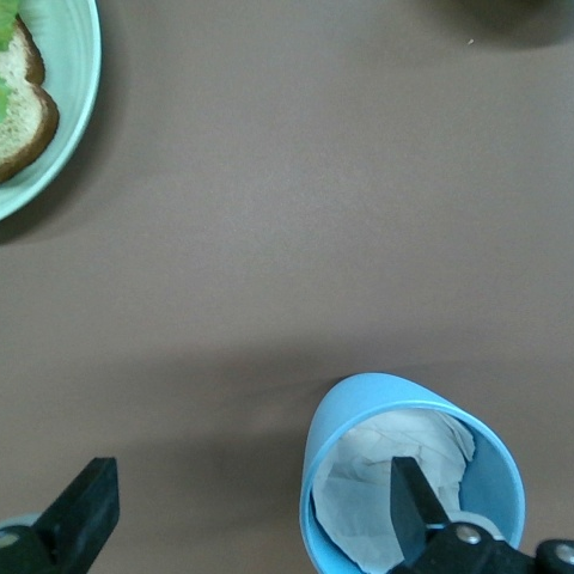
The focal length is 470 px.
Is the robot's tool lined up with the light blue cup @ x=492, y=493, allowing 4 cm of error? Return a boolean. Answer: false
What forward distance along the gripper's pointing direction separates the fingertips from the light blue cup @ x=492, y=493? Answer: ~1.3 cm
